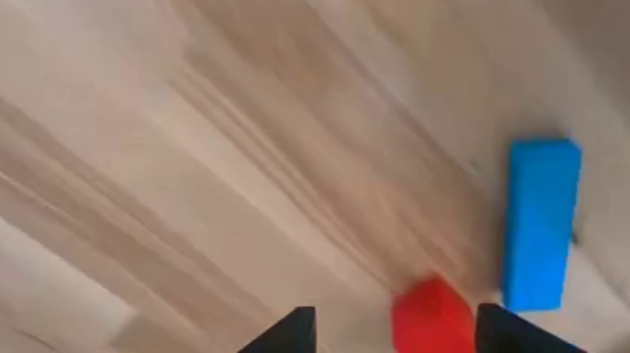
**Question:** In the wrist-mounted camera's picture, how far above or below the tool's aim does the red cube seen at (433, 327) appear? Round it.
**Answer:** Down by 6 cm

**Question:** How big is the sideways gap from the hand to the blue bar seen at (542, 223), and which way? Round it.
**Answer:** Right by 7 cm

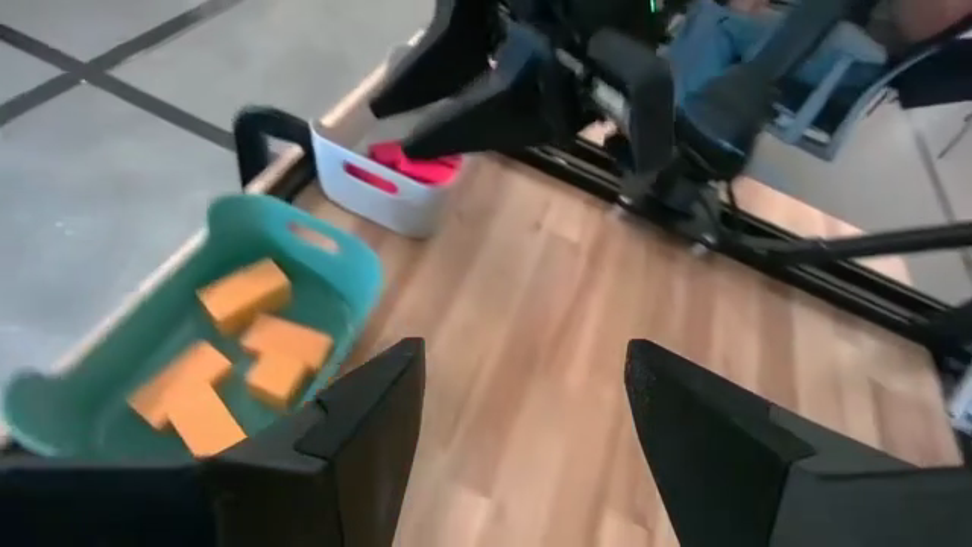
**Question:** How big is the sideways gap from the hand to the white bin seen at (372, 186), and which way? Round it.
**Answer:** Left by 12 cm

